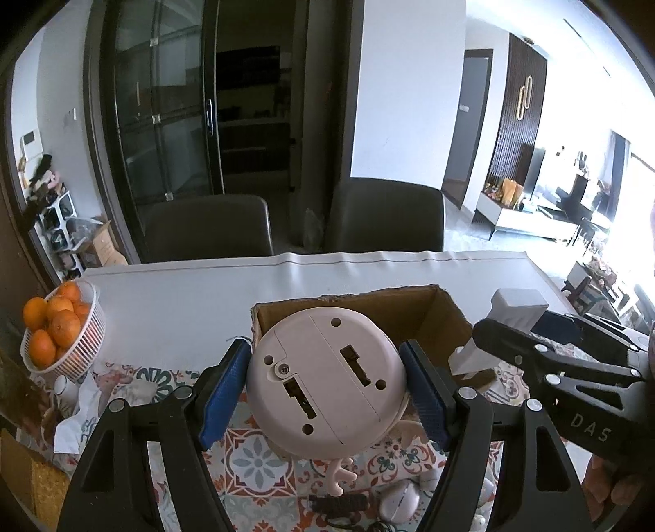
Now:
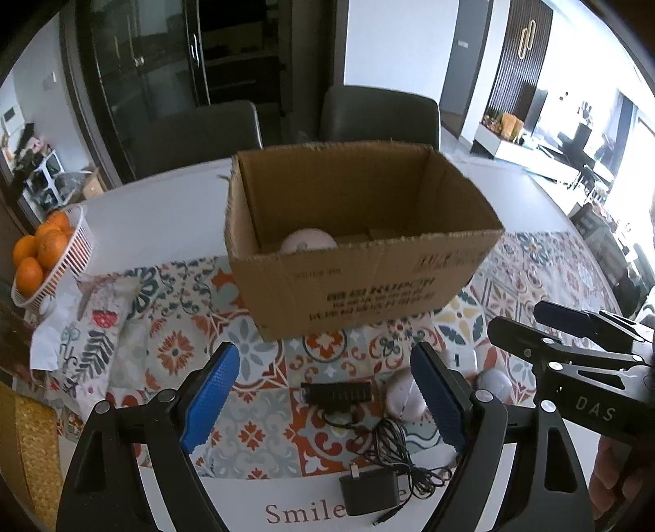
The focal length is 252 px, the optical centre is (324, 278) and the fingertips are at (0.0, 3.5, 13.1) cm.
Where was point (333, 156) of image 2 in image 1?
[346, 305]
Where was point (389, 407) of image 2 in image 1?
[382, 513]
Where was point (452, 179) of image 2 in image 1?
[454, 318]
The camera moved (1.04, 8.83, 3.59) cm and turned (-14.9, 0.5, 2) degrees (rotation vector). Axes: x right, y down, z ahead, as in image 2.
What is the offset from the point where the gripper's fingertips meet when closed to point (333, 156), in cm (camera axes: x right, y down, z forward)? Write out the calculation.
Match in image 1: (346, 305)
Lens distortion: too large to triangulate
Depth ≈ 24.4 cm
Right of the camera ≈ 1.0 cm
Down from the camera ≈ -12.8 cm
Offset = (right, down, depth) - fingertips = (1.0, -12.8, 24.4) - (0.0, 3.5, 13.1) = (1.0, -16.3, 11.3) cm
If I closed now, would that point be between the fingertips? no
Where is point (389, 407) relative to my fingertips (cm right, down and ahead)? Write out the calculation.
Match in image 1: (382, 513)
Lens distortion: too large to triangulate
Depth ≈ 21.9 cm
Right of the camera ≈ 6.3 cm
Down from the camera ≈ 12.7 cm
Offset = (right, down, depth) - fingertips = (6.3, 12.7, 21.9) - (0.0, 3.5, 13.1) = (6.3, 9.2, 8.8) cm
If I closed now, would that point be between the fingertips? no
